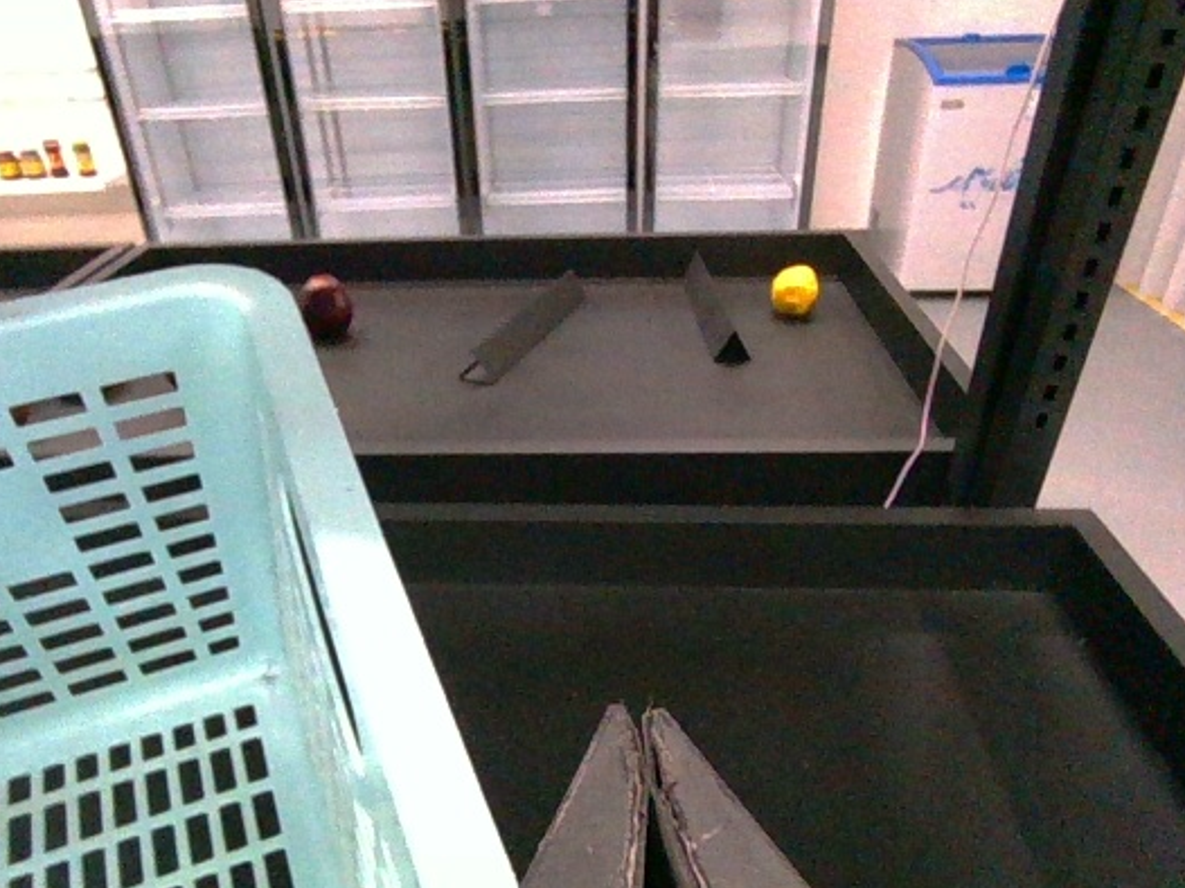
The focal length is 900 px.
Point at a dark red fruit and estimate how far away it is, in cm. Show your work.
Position in the image: (325, 305)
Opposite edges: (313, 276), (338, 339)
Span in pixels = sqrt((338 - 313)^2 + (339 - 276)^2) = 68 px
Real span: about 9.3 cm
Depth = focal length * real span / span in pixels = 900 * 9.3 / 68 = 123.1 cm
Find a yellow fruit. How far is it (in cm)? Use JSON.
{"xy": [796, 287], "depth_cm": 128.9}
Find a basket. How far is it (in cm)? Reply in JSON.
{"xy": [165, 812], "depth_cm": 36.7}
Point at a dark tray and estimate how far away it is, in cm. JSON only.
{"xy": [981, 733], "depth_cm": 64.4}
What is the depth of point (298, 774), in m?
0.37
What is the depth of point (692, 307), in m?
1.37
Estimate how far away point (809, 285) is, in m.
1.29
